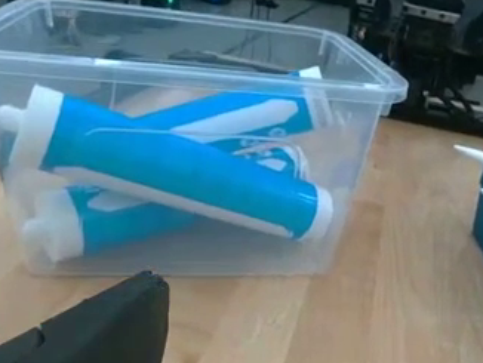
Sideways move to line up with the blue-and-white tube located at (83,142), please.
Left 12.6 centimeters.
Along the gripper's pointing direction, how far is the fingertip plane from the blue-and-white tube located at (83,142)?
About 16.0 centimeters.
